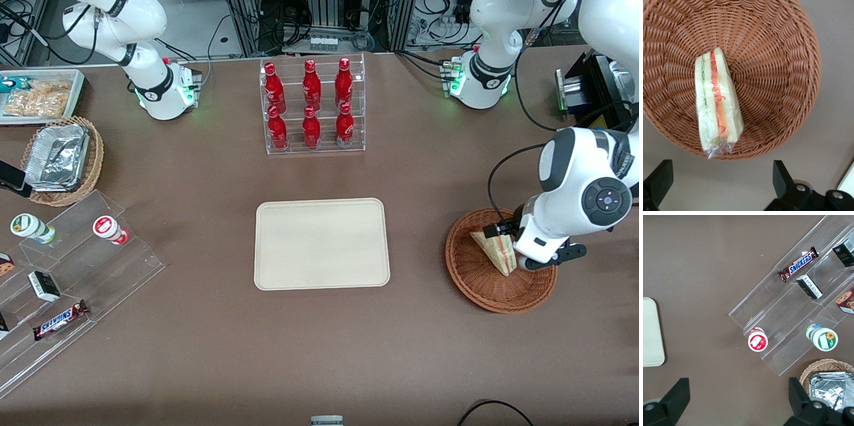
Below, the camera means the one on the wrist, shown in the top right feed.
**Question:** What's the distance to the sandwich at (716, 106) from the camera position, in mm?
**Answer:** 225 millimetres.

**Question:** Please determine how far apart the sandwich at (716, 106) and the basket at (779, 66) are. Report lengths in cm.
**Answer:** 13.3 centimetres.

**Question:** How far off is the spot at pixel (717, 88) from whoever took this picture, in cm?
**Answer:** 23.4 centimetres.

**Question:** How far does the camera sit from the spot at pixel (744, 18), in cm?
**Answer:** 26.6 centimetres.

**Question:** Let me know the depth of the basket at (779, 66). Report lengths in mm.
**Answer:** 289 millimetres.

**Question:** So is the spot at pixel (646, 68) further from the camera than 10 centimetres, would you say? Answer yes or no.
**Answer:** Yes.

